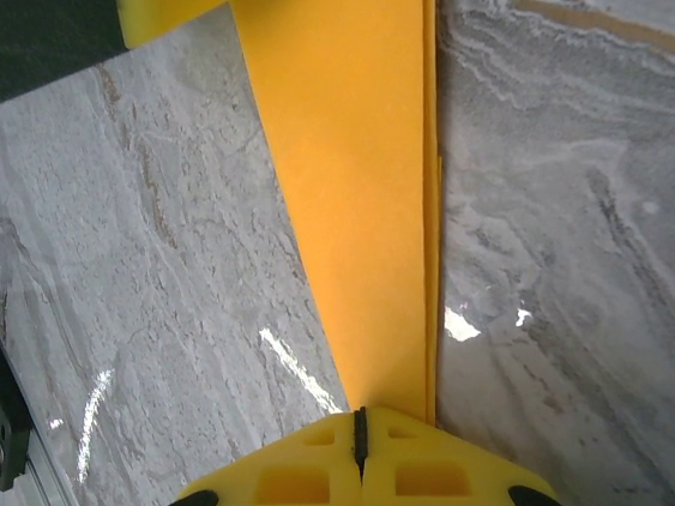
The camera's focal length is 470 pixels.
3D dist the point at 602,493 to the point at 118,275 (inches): 6.2
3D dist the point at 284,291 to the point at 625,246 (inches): 2.8
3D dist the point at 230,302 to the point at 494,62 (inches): 3.4
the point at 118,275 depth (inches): 6.6
